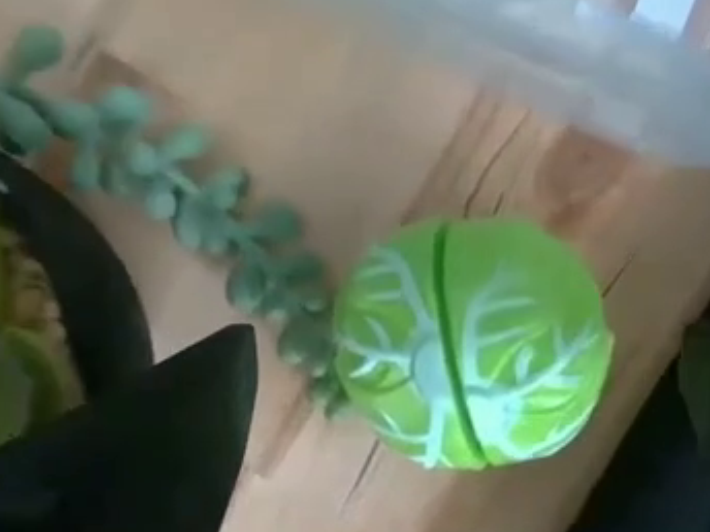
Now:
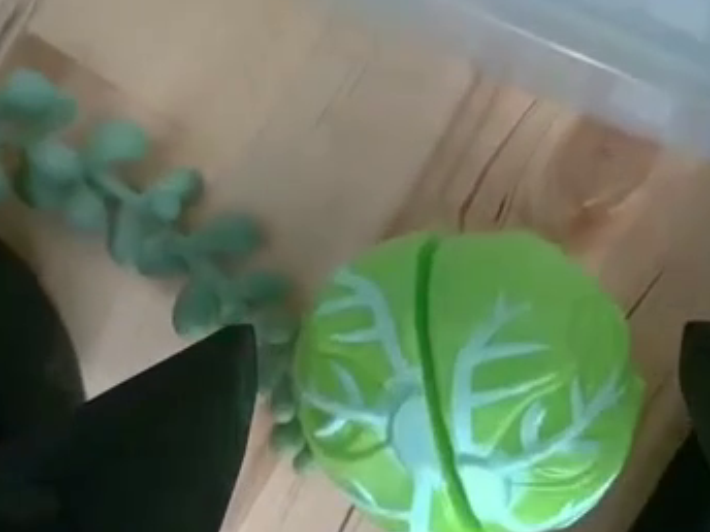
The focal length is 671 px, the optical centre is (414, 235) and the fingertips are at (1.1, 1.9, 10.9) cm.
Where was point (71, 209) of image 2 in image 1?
[148, 199]
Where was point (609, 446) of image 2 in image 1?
[586, 380]
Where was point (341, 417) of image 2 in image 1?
[373, 359]
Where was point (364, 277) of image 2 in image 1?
[392, 250]
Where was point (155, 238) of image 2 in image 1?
[213, 224]
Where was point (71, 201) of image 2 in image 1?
[148, 193]
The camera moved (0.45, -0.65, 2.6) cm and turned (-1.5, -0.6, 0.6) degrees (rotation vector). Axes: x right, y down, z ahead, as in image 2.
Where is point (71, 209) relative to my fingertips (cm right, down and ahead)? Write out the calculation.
In image 1: (148, 199)
Lens distortion: small
Without the rotation = (148, 199) rotated by (1.5, 0.6, -0.6) degrees = (155, 184)
Parallax in x = 155 - 71 = 84 px
Pixels from centre = 155 - 414 = -259 px
Depth = (focal length · move right - pixels from centre · move ahead) / parallax = (671 · 0.45 - (-259) · 2.6) / 84 = (301.95 - (-673.4)) / 84 = 975.35 / 84 = 11.6 cm
Right of the camera = (x - centre x) · depth / focal length = (71 - 414) · 11.6 / 671 = -5.9 cm
Down from the camera = (y - centre y) · depth / focal length = (209 - 235) · 11.6 / 671 = -0.4 cm
From the fingertips = (right, down, depth) - fingertips = (-5.9, -0.4, 11.6) - (1.1, 1.9, 10.9) = (-7.0, -2.3, 0.7) cm
Between the fingers? no
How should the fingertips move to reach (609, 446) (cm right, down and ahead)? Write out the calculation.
In image 1: (586, 380)
Lens distortion: small
Without the rotation = (586, 380) rotated by (1.5, 0.6, -0.6) degrees = (594, 360)
Parallax in y = 360 - 446 = -86 px
Pixels from centre = 360 - 235 = 125 px
Depth = (focal length · move down - pixels from centre · move ahead) / parallax = (671 · (-0.65) - 125 · 2.6) / (-86) = (-436.15 - 325) / (-86) = -761.15 / (-86) = 8.9 cm
Right of the camera = (x - centre x) · depth / focal length = (609 - 414) · 8.9 / 671 = 2.6 cm
Down from the camera = (y - centre y) · depth / focal length = (446 - 235) · 8.9 / 671 = 2.8 cm
From the fingertips = (right, down, depth) - fingertips = (2.6, 2.8, 8.9) - (1.1, 1.9, 10.9) = (1.5, 0.9, -2.0) cm
Between the fingers? yes
